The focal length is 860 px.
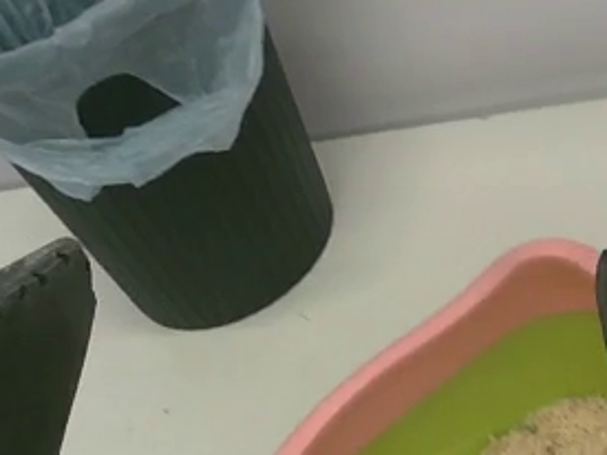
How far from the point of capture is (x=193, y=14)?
0.499 metres

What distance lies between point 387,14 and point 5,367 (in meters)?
0.641

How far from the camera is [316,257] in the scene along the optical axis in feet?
2.234

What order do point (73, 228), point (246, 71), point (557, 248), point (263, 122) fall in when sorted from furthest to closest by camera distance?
point (73, 228) → point (263, 122) → point (246, 71) → point (557, 248)

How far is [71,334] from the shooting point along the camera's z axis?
0.143 meters

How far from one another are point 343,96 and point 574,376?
0.391 metres

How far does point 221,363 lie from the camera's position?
636 mm

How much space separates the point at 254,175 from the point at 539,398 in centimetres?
23.9

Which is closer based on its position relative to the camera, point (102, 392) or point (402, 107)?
point (102, 392)

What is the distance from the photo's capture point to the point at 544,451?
0.456m

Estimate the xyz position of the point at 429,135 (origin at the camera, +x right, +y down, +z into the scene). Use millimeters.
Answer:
(110, -80, 742)

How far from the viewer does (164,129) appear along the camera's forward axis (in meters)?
0.512

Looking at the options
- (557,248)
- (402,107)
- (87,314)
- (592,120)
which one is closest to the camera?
(87,314)

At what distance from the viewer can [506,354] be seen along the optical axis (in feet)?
1.507

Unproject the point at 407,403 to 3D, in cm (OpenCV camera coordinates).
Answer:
(5.3, 8.8, 44.1)

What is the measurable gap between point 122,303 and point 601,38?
453 millimetres

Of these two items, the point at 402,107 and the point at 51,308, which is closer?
the point at 51,308

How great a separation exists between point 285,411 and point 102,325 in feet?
0.694

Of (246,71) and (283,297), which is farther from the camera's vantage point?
(283,297)

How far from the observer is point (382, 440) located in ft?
1.458

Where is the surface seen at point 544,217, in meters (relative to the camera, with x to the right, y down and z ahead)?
(0.177, -0.008, 0.623)

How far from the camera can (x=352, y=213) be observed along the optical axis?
2.317 ft

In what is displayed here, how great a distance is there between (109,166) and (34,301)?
0.405m
